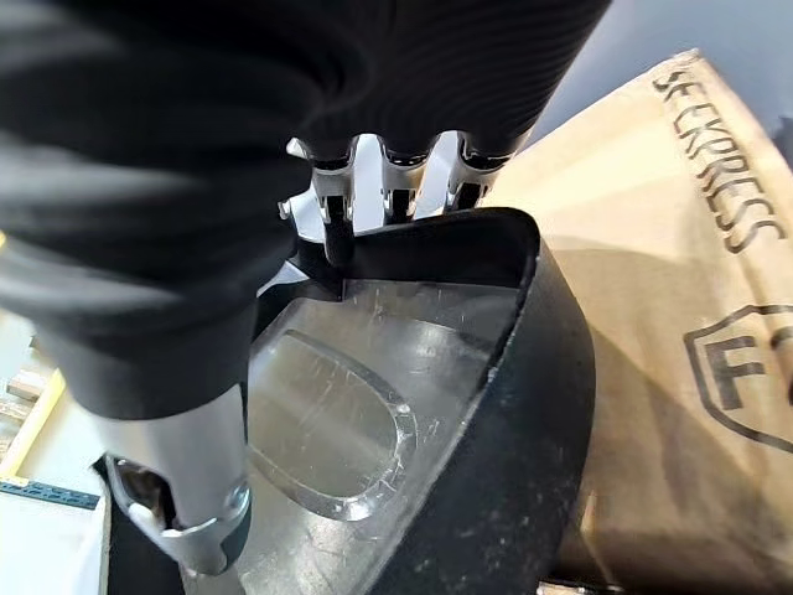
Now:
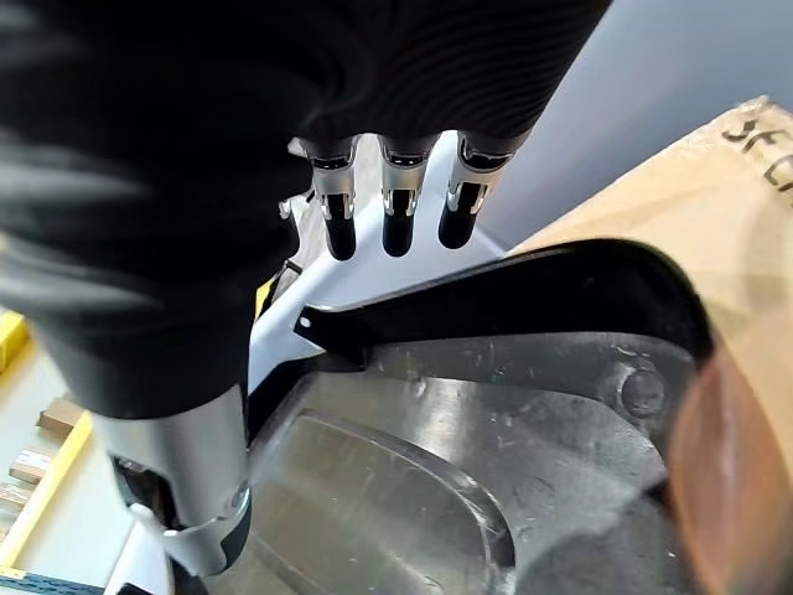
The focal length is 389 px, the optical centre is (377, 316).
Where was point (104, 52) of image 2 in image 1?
on the gripper
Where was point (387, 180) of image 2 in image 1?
on the gripper
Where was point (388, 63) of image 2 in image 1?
on the gripper
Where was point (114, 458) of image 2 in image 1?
on the gripper
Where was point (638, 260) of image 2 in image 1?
moved
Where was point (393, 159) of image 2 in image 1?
on the gripper
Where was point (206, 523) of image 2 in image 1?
on the gripper
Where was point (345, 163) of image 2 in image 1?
on the gripper
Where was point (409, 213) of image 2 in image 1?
on the gripper
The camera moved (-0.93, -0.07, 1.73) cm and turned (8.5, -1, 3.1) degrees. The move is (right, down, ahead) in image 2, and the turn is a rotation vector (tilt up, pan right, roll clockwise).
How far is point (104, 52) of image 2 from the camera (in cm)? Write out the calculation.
Same point in image 1: it moves with the camera, so can't triangulate
Depth ≈ 3.8 cm
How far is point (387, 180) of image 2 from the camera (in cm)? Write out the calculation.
Same point in image 1: it moves with the camera, so can't triangulate
Depth ≈ 14.3 cm
